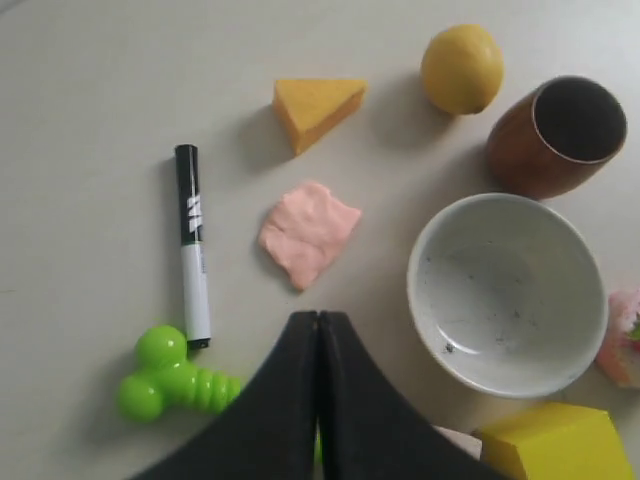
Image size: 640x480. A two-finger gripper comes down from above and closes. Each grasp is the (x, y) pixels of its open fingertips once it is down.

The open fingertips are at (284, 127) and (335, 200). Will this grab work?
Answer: No

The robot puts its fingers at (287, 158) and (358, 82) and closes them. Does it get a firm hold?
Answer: Yes

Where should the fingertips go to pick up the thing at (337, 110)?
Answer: [[296, 77], [336, 151]]

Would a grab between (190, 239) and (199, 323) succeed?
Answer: No

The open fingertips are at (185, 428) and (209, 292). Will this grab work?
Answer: No

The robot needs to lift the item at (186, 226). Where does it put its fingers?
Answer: [[164, 271], [226, 278]]

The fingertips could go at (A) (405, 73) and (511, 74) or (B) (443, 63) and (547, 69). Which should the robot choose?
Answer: A

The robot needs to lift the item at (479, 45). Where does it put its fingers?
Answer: [[411, 48], [506, 104]]

